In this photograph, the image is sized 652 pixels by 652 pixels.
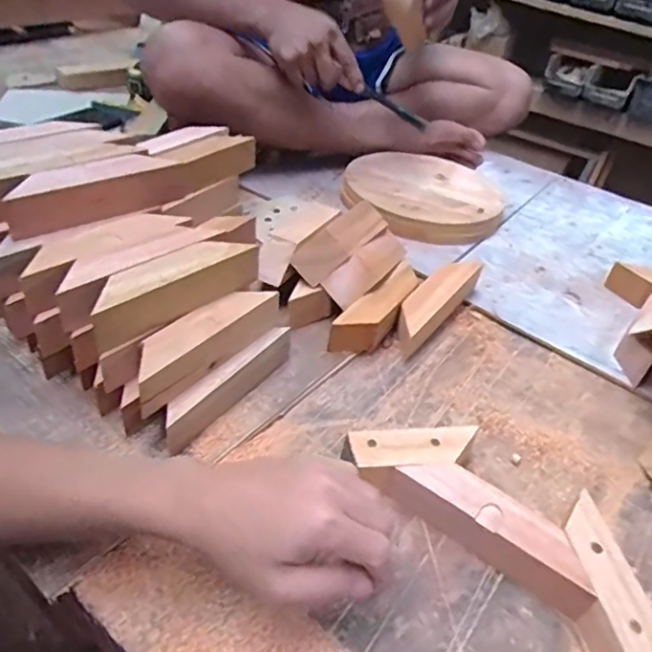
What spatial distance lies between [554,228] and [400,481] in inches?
22.57

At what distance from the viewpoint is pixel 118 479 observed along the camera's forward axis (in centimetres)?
35.3

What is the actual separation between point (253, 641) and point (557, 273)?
1.954 ft

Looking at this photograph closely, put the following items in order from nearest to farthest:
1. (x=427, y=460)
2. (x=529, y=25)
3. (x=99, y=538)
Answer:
(x=99, y=538) < (x=427, y=460) < (x=529, y=25)

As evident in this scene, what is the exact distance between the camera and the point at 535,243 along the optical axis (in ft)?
2.72

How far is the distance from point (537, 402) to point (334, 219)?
0.29 m

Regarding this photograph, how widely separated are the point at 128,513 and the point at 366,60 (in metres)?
0.94

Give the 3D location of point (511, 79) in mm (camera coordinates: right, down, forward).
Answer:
(336, -445, 1010)

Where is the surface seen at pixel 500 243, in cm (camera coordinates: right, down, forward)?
(25.0, -11.9, 80.7)

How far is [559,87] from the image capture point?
1.90 m

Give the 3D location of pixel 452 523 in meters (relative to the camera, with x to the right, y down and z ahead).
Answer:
(0.102, 0.160, 0.462)

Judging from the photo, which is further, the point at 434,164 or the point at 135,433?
the point at 434,164

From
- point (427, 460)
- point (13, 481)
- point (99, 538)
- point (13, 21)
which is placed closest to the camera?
point (13, 481)

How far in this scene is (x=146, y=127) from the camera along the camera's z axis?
918 millimetres

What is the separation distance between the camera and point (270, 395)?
543 mm

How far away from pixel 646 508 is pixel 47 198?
589 millimetres

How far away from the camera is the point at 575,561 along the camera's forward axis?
412mm

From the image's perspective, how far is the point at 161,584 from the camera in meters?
0.41

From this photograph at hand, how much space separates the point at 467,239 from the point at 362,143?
0.29 m

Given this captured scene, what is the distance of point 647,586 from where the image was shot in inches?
17.64

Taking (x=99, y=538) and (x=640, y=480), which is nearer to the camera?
(x=99, y=538)

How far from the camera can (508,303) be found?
2.288 feet

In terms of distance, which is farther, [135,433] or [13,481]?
[135,433]
